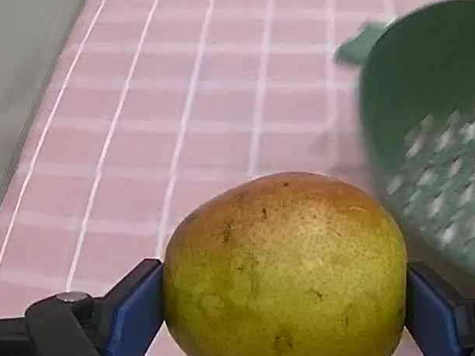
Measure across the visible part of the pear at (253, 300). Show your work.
Actual span ≈ 5.6 cm
Opposite edges: (163, 299), (406, 303)
Span in the image = √((406 - 163)² + (303 - 299)²) = 243 px
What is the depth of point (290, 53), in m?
0.437
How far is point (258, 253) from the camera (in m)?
0.120
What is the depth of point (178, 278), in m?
0.127
